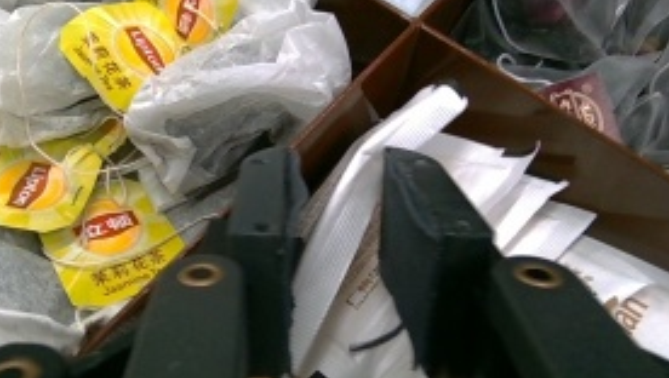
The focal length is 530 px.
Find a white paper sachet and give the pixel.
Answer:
(347, 226)

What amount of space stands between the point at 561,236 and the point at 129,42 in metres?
0.112

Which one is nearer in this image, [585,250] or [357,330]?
[357,330]

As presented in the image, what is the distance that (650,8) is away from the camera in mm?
149

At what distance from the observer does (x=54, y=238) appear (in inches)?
4.33

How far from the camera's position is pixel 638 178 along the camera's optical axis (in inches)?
4.62

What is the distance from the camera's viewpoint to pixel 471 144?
0.131 meters

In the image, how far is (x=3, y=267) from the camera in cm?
10.1

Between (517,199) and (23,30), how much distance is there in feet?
0.384

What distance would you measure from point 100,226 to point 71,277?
0.014 m

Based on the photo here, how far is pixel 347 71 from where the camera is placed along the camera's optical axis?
0.397 feet

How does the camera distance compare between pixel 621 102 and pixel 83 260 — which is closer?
pixel 83 260

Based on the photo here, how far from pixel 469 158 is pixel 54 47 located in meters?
0.101

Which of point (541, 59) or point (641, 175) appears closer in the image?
point (641, 175)

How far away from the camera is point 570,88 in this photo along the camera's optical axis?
0.136 metres

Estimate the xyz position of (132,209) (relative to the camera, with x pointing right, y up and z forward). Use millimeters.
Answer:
(-48, -5, 122)

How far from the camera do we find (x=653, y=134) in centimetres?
13.5

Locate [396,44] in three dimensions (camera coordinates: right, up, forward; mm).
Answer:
(14, 33, 121)
